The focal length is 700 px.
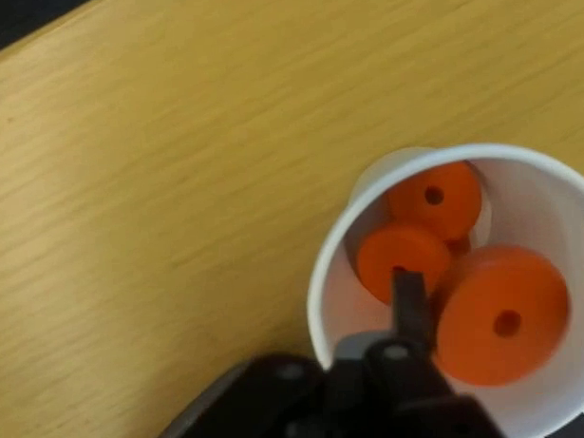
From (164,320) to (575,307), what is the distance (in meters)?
0.169

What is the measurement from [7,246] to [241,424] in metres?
0.217

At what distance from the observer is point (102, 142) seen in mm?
283

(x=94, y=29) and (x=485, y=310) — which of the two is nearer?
(x=485, y=310)

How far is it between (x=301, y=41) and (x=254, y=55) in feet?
0.062

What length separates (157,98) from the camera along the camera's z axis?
0.278 metres

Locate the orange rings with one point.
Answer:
[431,198]

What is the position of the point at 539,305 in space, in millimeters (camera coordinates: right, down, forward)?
(66, 23, 178)

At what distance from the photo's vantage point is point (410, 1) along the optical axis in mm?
265

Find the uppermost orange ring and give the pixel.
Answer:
(503, 317)

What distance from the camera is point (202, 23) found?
27.0 centimetres

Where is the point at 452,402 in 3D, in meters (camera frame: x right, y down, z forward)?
(0.024, 0.027, 0.101)

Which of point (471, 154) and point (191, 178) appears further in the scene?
point (191, 178)

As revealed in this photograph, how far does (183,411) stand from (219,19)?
16.3 cm

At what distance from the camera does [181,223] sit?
0.950 feet

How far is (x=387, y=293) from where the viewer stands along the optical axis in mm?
256

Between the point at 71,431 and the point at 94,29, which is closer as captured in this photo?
the point at 94,29

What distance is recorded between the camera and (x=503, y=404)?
0.203 m

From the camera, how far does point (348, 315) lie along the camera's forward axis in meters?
0.227
